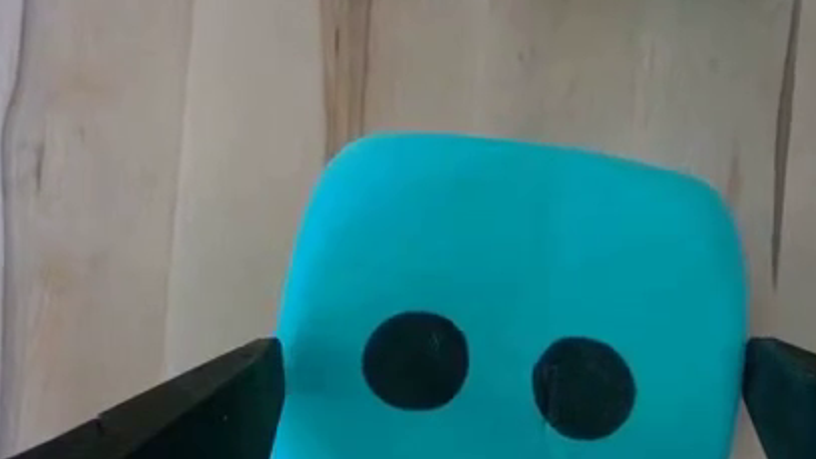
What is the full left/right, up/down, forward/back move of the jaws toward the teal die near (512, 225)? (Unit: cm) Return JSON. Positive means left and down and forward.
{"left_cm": 0.1, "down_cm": -2.2, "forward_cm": 0.7}
